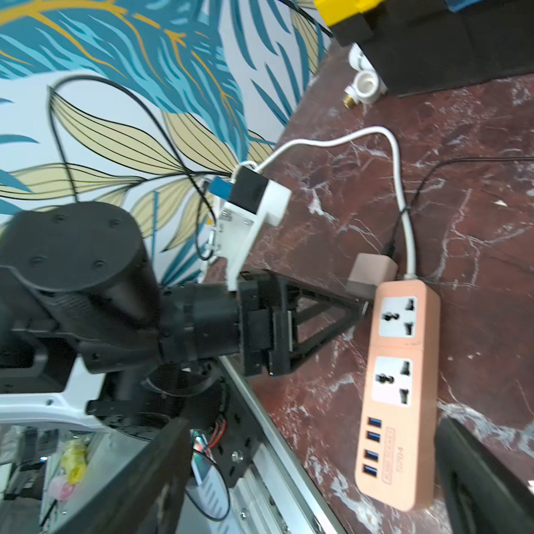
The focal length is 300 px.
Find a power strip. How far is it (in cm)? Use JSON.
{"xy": [394, 471], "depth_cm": 21.7}
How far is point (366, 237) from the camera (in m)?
0.364
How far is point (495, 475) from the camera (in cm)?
6.9
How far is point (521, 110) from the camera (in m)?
0.291
